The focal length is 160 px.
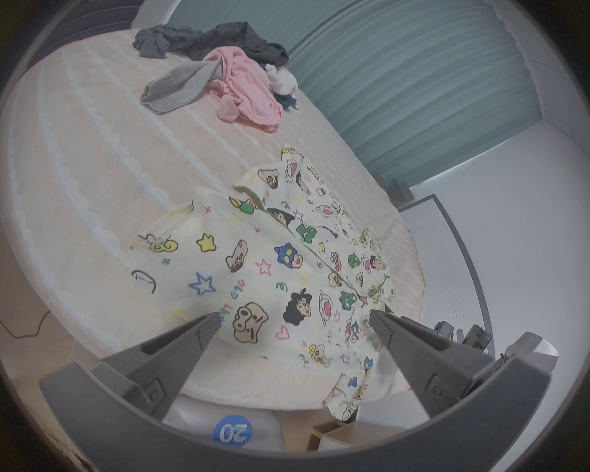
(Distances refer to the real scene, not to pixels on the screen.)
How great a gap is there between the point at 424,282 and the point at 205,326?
1069 mm

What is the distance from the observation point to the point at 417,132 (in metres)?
1.064

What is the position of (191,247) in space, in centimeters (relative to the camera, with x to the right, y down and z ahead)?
(-11.1, 1.2, 15.3)

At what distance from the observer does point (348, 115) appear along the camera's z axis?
115.4cm

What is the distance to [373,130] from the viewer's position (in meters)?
1.192

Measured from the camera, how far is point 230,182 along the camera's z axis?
23.1cm

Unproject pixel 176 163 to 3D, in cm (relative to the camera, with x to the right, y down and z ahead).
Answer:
(-16.0, -9.8, 17.4)

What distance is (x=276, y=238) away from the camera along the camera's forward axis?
236 mm

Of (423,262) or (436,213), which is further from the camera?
(436,213)

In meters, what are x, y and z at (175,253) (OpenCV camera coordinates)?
(-0.122, 0.017, 0.140)

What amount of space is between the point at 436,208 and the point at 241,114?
1.627 m

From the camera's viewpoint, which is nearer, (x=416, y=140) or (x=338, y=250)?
(x=338, y=250)

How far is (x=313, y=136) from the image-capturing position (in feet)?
1.949

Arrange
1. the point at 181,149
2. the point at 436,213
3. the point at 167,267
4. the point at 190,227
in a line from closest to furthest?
1. the point at 167,267
2. the point at 190,227
3. the point at 181,149
4. the point at 436,213

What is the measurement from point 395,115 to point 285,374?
1751 mm

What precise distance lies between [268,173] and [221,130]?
13.2cm

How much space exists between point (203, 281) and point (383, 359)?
1.719 ft

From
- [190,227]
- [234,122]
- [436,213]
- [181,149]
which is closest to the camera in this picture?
[190,227]

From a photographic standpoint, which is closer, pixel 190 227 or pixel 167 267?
pixel 167 267

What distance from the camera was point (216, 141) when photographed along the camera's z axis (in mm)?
236

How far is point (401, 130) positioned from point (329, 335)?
168.4 centimetres

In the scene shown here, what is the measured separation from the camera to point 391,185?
1.567 m

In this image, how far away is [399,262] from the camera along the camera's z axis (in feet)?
2.184
